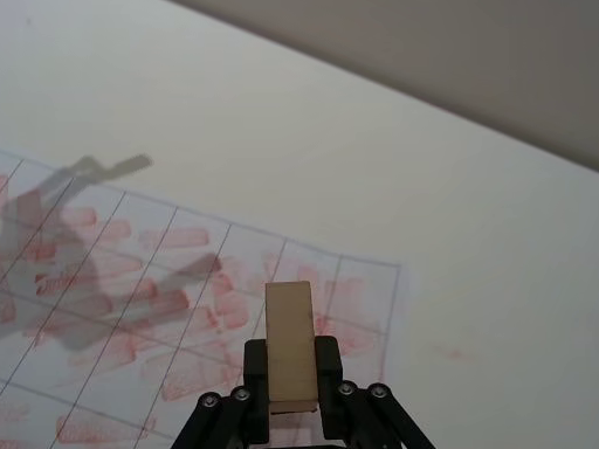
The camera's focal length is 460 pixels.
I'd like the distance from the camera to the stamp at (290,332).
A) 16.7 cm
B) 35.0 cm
A
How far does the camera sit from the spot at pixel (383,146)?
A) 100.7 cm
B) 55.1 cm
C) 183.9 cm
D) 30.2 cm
D
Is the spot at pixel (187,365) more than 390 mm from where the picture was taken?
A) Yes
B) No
B
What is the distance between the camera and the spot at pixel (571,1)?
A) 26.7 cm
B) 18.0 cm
A
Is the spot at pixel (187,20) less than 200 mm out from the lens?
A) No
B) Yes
A
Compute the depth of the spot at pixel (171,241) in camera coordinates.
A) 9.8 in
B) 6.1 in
A
